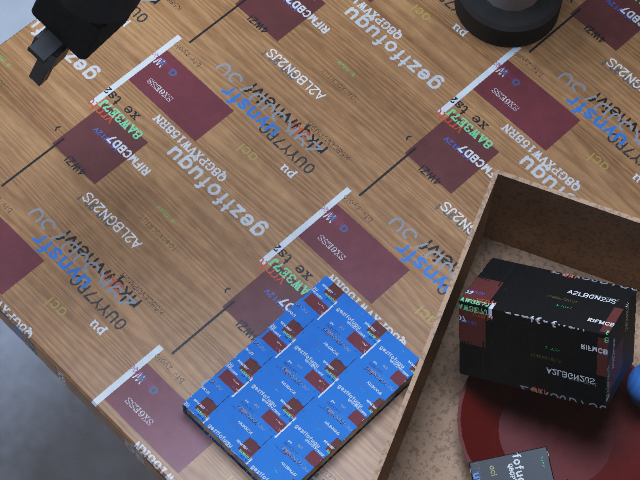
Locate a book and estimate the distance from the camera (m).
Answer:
(303, 387), 1.558 m

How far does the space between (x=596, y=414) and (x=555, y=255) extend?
158mm

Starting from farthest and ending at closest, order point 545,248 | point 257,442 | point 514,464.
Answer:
point 545,248, point 257,442, point 514,464

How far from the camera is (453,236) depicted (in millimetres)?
1658

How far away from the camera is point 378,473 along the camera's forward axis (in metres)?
1.417

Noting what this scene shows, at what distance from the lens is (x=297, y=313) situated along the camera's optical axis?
1592mm

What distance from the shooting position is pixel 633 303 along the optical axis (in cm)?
149.7

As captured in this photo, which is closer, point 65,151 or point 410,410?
point 410,410

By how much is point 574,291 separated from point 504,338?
7.3 centimetres

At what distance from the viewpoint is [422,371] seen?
4.891 feet

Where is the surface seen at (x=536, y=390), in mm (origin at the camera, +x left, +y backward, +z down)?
(-186, -1507, 129)

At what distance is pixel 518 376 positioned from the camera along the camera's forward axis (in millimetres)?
1509

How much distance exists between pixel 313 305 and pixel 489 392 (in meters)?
0.177

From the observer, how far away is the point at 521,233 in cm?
162.4

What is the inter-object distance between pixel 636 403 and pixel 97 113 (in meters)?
0.586

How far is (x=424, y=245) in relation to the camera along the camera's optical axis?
1.653 metres

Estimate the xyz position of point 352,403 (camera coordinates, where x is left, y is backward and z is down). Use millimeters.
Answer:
(-29, -1553, 144)

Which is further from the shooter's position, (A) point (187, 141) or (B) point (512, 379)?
(A) point (187, 141)
